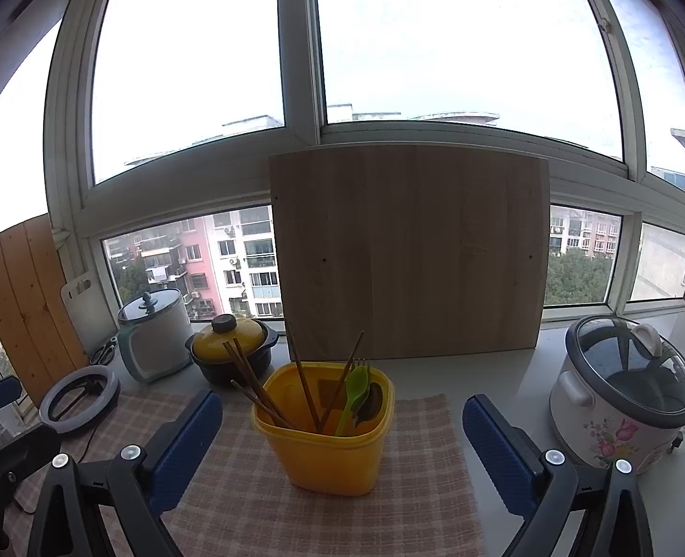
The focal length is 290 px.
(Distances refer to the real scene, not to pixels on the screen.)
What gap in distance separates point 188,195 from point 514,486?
66.3cm

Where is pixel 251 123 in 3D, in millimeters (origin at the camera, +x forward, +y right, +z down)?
(524, -185, -325)

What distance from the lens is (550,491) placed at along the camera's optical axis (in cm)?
4.4

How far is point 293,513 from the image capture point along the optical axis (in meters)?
0.268

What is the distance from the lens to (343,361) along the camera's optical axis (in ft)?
1.903

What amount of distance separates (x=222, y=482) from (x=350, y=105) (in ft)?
2.336

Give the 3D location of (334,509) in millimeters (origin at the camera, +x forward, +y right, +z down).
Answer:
(273, -9, 279)

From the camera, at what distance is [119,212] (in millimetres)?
562

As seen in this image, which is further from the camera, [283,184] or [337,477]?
[283,184]

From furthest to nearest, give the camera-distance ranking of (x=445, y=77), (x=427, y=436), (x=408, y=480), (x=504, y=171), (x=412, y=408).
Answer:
(x=445, y=77)
(x=504, y=171)
(x=412, y=408)
(x=427, y=436)
(x=408, y=480)

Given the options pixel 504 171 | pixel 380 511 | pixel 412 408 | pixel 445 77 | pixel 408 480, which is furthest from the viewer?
pixel 445 77

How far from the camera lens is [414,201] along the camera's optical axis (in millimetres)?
497

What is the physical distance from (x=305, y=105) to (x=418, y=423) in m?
0.590

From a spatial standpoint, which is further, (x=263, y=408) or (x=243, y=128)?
(x=243, y=128)

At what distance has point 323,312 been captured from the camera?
55.7cm

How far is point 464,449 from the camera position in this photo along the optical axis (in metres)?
0.339

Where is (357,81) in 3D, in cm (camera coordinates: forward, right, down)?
(51.9, 3.2, -42.3)

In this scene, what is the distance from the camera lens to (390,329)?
0.557m

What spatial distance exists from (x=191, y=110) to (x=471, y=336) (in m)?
0.785

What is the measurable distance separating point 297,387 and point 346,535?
0.657ft

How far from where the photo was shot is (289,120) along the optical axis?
49.4cm

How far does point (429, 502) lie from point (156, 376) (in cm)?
57.8

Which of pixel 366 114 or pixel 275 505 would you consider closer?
pixel 275 505
